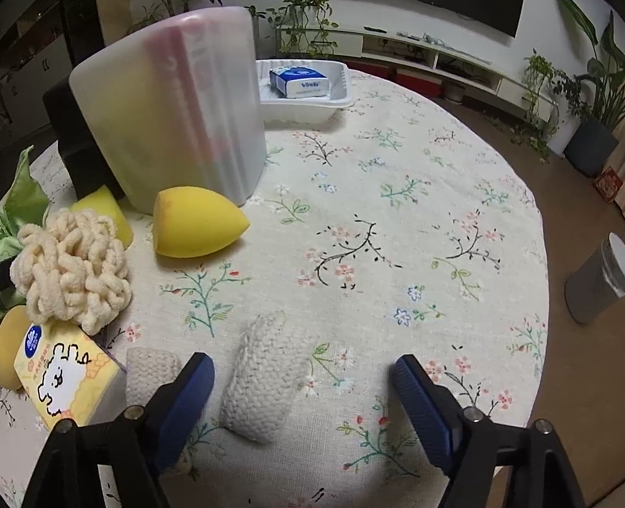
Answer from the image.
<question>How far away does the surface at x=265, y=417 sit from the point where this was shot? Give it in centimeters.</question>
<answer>8.7 centimeters</answer>
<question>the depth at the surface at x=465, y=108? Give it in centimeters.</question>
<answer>156.7 centimeters</answer>
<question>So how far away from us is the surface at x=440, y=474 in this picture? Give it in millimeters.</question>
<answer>81 millimeters</answer>
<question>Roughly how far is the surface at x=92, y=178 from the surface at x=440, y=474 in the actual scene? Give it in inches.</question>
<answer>11.2 inches</answer>
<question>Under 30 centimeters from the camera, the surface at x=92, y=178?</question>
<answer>yep</answer>
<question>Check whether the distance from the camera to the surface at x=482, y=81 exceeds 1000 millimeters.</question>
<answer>yep</answer>
